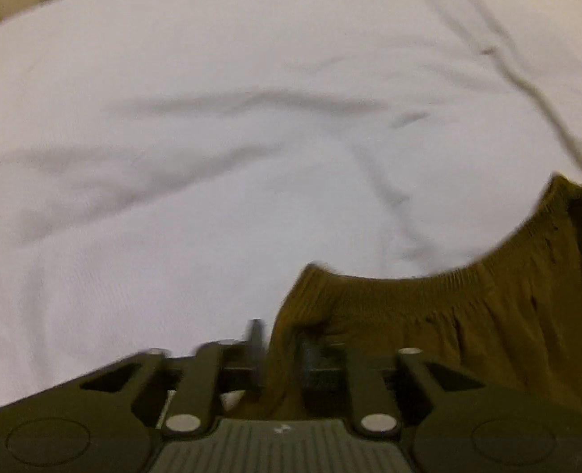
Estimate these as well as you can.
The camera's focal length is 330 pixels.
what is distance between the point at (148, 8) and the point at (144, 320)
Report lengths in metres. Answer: 0.410 metres.
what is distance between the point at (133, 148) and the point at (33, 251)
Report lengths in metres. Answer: 0.105 metres.
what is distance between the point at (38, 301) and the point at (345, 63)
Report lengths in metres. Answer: 0.324 metres.
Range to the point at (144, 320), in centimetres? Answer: 17.2 centimetres.
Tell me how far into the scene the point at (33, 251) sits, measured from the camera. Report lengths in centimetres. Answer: 17.7 centimetres.
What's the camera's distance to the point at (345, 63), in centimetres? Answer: 29.0 centimetres.
